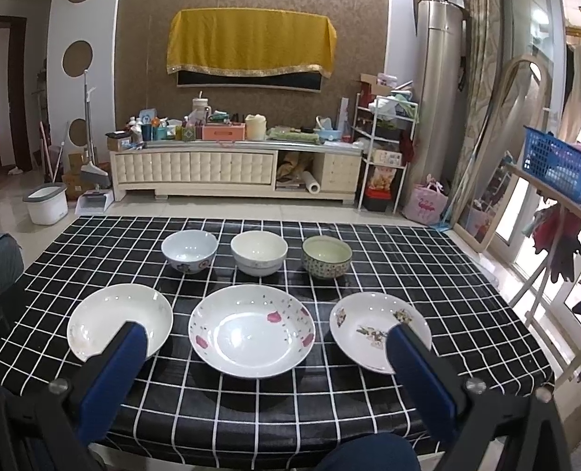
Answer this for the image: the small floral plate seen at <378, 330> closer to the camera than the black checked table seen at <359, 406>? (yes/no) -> No
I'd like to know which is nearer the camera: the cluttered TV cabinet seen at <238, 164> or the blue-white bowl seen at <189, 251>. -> The blue-white bowl
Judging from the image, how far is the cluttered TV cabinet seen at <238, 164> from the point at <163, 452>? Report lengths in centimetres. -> 175.4 centimeters
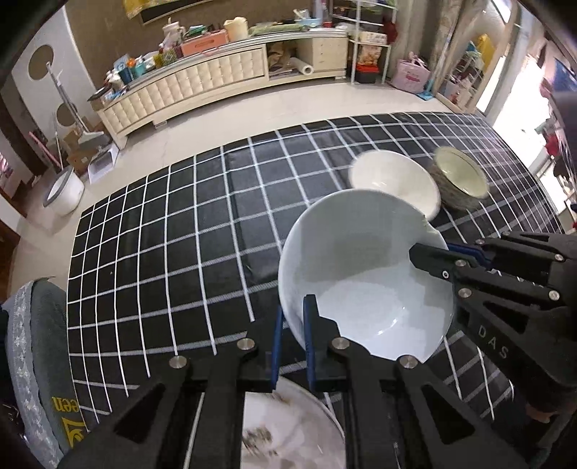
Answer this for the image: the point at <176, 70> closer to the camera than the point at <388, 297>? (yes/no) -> No
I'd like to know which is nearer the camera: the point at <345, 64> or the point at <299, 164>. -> The point at <299, 164>
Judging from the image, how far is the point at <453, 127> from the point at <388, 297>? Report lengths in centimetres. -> 51.9 centimeters
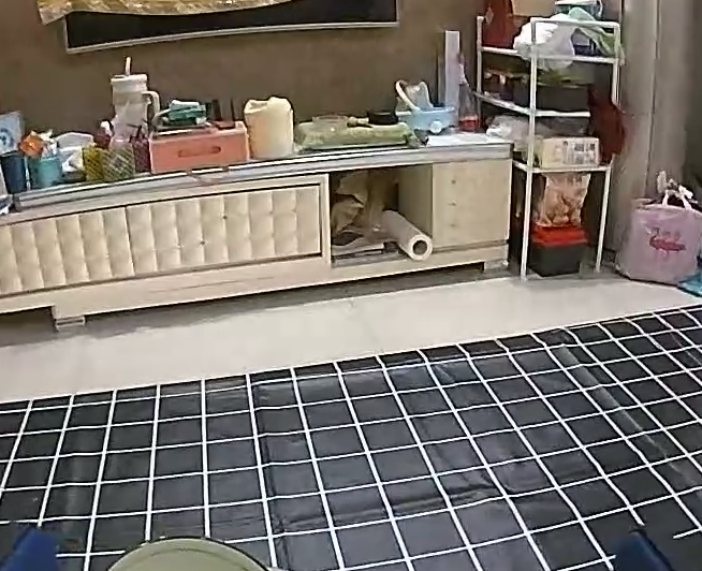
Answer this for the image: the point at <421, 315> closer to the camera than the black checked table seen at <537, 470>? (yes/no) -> No
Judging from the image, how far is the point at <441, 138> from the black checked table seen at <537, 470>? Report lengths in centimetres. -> 158.7 centimeters
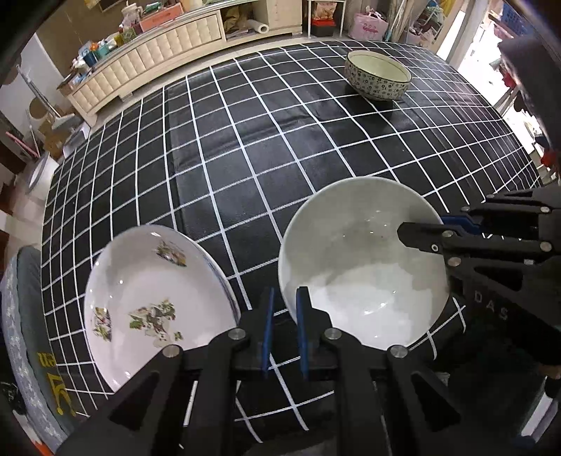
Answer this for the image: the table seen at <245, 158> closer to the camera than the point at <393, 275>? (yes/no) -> No
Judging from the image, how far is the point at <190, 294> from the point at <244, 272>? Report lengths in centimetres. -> 5.6 centimeters
